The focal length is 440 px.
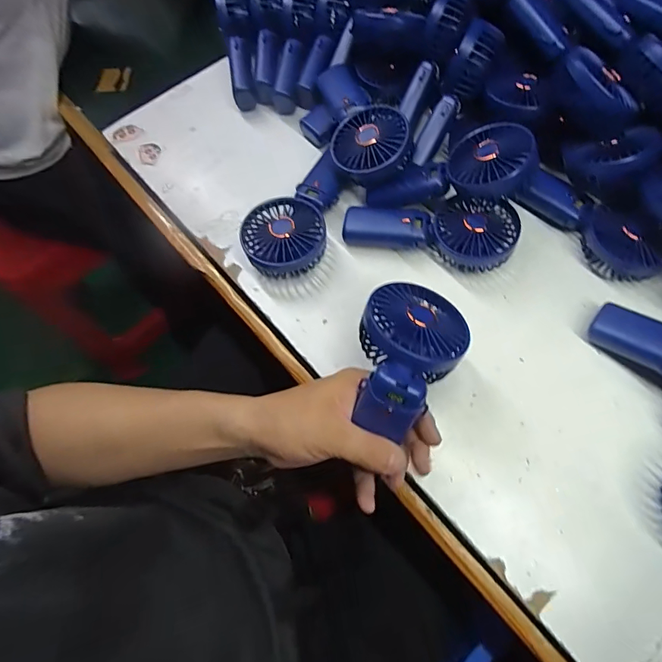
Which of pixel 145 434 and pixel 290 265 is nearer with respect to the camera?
pixel 145 434

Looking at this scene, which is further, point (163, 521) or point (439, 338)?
point (163, 521)

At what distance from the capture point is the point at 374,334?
34.3 cm

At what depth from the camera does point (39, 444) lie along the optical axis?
38.7cm

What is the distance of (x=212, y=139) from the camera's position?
1.860 feet

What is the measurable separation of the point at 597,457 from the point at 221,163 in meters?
0.52

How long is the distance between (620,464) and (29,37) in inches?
35.34

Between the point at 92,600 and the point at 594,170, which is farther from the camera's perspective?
the point at 594,170

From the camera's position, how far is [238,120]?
0.57m

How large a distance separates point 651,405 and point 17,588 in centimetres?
48.4

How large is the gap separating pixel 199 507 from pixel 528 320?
367 mm

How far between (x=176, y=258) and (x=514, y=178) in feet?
2.90

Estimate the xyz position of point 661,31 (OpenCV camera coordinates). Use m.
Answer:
(0.330, -0.298, 0.366)

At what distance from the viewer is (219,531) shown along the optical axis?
0.44 m

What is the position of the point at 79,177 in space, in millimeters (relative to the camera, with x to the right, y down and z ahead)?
(-479, -305, 864)

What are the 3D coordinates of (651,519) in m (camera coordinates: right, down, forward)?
(0.269, 0.153, 0.366)

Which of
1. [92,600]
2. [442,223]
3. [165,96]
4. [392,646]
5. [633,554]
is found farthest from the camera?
[165,96]

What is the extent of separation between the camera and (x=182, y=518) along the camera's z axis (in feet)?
1.40

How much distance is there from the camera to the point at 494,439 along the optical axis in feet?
1.32

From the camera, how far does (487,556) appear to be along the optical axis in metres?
0.38

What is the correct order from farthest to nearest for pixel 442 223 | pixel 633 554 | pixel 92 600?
pixel 442 223, pixel 633 554, pixel 92 600

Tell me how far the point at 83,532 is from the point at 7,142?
61.9 centimetres

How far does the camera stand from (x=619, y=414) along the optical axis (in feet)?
1.28
